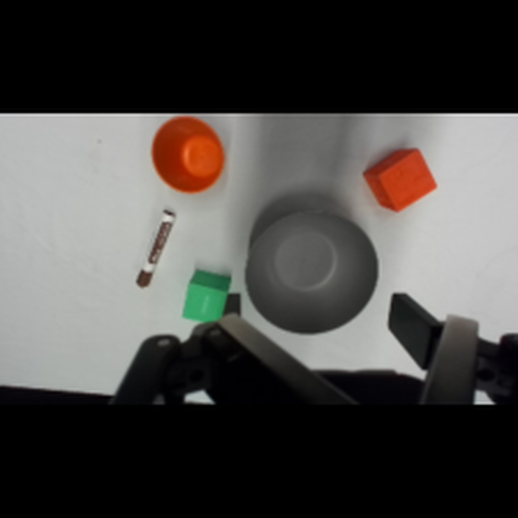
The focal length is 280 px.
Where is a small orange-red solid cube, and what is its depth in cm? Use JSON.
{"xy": [403, 176], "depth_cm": 33.9}
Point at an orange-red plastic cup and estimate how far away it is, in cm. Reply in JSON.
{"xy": [188, 153], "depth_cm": 37.3}
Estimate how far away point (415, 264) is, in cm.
42.8
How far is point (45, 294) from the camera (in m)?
0.441
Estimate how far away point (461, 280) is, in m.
0.436
